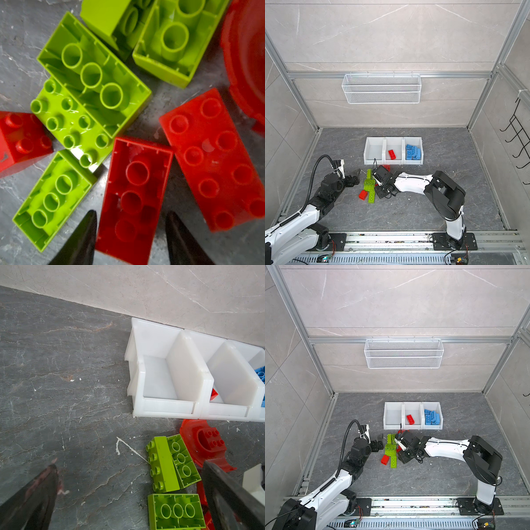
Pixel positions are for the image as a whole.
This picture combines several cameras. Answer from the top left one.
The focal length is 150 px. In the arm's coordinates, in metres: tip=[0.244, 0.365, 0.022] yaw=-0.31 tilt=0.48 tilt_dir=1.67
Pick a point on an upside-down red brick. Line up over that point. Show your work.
Upside-down red brick: at (135, 179)
Going straight down, the gripper lands at: (134, 208)
Error right in the image: about 0.005 m
Error up in the image: about 0.027 m
Image right, in the arm's axes = (cos(yaw), sin(yaw)) = (cos(-0.31), sin(-0.31)) = (0.952, -0.305)
Image up, in the arm's axes = (-sin(yaw), cos(yaw)) = (0.305, 0.952)
Move = error right * image right + error up * image up = 0.005 * (0.952, -0.305) + 0.027 * (0.305, 0.952) = (0.013, 0.024) m
Target = tip + move = (0.244, 0.365) + (0.013, 0.024) = (0.257, 0.389) m
Length of the move = sqrt(0.013^2 + 0.024^2) = 0.027 m
Lined up to begin with (within 0.02 m)? 0.027 >= 0.02, so no
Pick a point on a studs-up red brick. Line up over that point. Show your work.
Studs-up red brick: at (215, 158)
Going straight down, the gripper lands at: (134, 208)
Error right in the image: about 0.045 m
Error up in the image: about 0.039 m
Image right, in the arm's axes = (cos(yaw), sin(yaw)) = (cos(-0.31), sin(-0.31)) = (0.952, -0.305)
Image up, in the arm's axes = (-sin(yaw), cos(yaw)) = (0.305, 0.952)
Move = error right * image right + error up * image up = 0.045 * (0.952, -0.305) + 0.039 * (0.305, 0.952) = (0.055, 0.023) m
Target = tip + move = (0.244, 0.365) + (0.055, 0.023) = (0.299, 0.388) m
Length of the move = sqrt(0.055^2 + 0.023^2) = 0.060 m
Lined up to begin with (within 0.02 m)? 0.060 >= 0.02, so no
